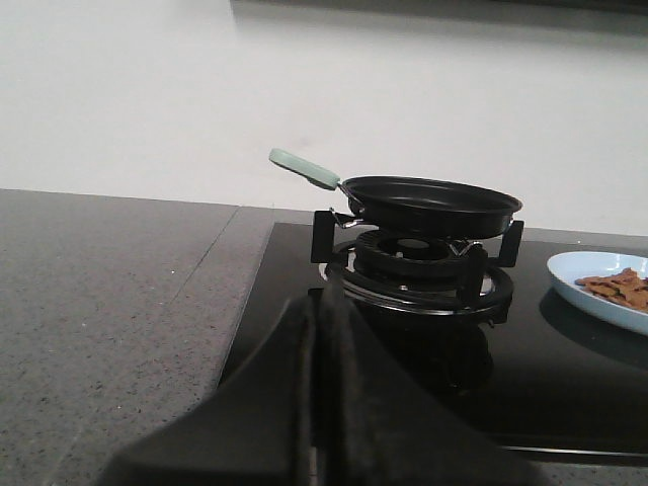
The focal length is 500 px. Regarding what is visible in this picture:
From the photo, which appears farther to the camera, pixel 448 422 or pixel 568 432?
pixel 568 432

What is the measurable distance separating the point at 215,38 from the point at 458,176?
0.401 meters

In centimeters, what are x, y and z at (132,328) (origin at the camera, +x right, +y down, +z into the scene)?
(-13.8, 7.7, 35.8)

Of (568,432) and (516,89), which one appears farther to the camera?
(516,89)

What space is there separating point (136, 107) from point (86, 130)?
80 mm

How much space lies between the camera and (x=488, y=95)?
0.714 meters

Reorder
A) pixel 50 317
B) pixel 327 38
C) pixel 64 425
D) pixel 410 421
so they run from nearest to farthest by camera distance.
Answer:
pixel 410 421 → pixel 64 425 → pixel 50 317 → pixel 327 38

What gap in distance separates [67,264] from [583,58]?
0.700m

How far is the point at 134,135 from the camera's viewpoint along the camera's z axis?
72.5cm

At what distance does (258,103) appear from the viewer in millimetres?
715

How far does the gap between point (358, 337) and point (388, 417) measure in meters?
0.031

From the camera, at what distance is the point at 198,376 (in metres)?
0.305

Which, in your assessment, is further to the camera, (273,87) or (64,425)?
(273,87)

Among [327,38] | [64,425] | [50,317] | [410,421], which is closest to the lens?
[410,421]

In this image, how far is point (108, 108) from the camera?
714mm

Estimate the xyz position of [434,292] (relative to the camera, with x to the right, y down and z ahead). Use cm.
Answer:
(9.4, 6.1, 42.6)

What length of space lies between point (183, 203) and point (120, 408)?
49.8cm

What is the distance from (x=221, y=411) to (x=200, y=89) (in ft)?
2.276

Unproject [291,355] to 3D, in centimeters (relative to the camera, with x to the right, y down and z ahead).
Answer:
(-0.6, 2.5, 9.0)

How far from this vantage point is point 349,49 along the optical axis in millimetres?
697

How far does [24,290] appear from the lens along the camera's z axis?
408 millimetres

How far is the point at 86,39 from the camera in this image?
27.16 inches

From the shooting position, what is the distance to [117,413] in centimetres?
26.7
